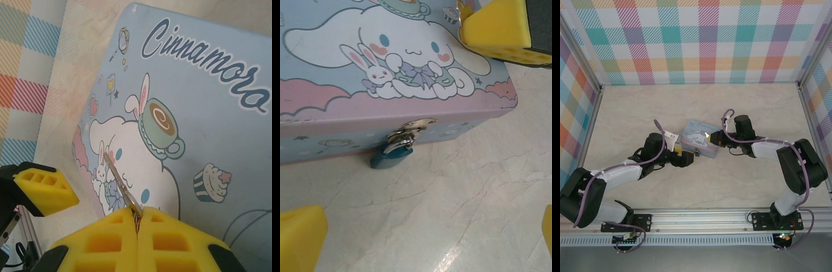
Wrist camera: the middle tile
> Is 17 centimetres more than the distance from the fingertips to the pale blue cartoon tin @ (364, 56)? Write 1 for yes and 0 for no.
1
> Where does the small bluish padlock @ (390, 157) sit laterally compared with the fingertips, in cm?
left 2.9 centimetres
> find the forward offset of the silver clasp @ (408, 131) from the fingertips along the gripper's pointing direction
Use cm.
5.9 centimetres
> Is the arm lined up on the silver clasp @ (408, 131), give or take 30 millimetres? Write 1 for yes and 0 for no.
1
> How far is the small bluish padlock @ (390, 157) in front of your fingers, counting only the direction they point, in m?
0.067 metres
